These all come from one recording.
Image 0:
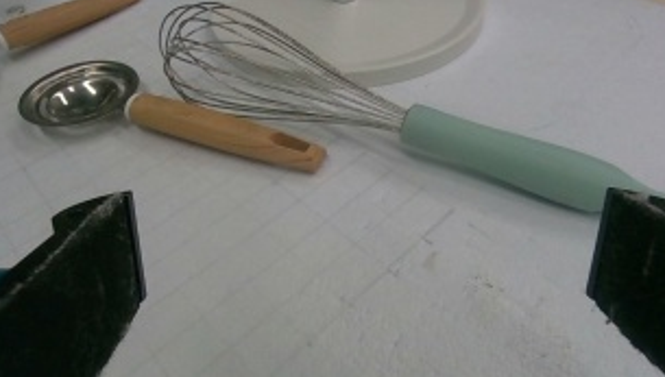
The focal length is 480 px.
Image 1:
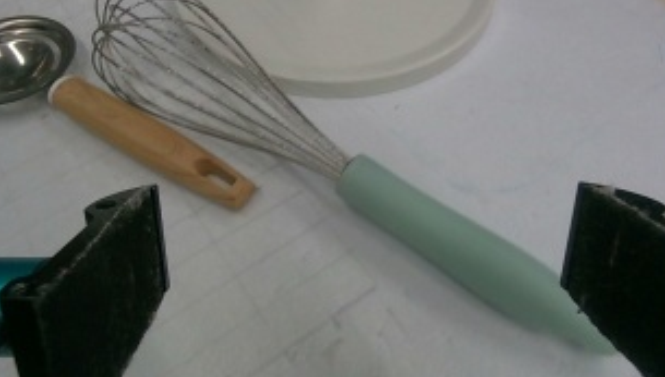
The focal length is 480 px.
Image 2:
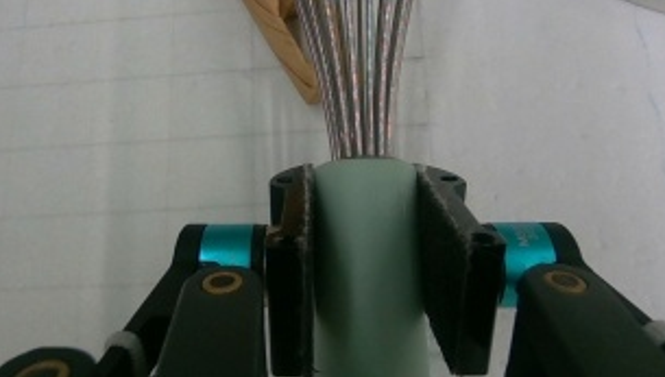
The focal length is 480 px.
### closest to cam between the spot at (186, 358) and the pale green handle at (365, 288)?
spot at (186, 358)

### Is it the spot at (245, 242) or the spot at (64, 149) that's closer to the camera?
spot at (245, 242)

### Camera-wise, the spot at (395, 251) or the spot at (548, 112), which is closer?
spot at (395, 251)

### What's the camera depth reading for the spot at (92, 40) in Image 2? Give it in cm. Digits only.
13.7

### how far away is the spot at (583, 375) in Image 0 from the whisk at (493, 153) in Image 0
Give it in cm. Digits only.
10.1

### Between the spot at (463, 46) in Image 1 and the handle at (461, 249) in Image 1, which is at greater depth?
spot at (463, 46) in Image 1

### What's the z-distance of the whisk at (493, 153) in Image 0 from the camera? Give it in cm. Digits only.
22.7

